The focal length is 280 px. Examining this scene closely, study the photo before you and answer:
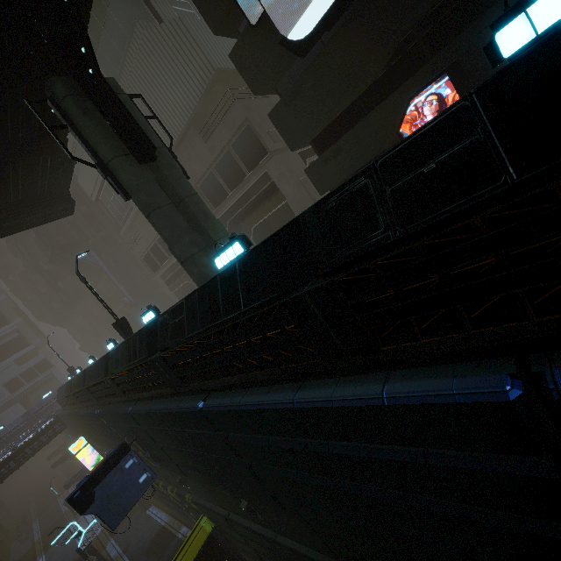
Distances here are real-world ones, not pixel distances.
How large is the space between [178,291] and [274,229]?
706 inches

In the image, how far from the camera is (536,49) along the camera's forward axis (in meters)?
2.08

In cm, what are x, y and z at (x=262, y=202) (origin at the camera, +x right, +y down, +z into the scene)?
(-136, -593, 2122)

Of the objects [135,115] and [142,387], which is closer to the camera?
[135,115]

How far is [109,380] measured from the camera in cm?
1185

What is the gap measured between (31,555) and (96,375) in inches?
1599

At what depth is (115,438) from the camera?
16094 mm

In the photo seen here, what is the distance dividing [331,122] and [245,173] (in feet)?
29.8

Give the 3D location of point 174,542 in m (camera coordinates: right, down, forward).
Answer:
(-7.82, 19.37, 20.77)

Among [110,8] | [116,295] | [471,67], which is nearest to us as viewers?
[471,67]

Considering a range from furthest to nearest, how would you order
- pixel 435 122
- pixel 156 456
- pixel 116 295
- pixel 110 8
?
pixel 116 295, pixel 110 8, pixel 156 456, pixel 435 122

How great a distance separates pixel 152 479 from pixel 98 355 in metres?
66.9

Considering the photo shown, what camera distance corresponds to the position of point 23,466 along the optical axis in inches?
2997

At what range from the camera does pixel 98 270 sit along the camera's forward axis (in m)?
41.7

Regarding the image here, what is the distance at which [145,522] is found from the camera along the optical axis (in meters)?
25.1

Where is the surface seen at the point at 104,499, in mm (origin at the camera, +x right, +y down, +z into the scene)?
(-6912, 8601, 11031)

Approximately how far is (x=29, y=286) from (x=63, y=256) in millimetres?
24289

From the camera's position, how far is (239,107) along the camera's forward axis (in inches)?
720

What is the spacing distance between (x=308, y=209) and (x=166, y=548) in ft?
92.8

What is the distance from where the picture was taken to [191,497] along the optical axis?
45.8 feet

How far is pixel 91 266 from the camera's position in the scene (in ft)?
134

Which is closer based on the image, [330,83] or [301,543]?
[301,543]

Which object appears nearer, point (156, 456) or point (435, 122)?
point (435, 122)
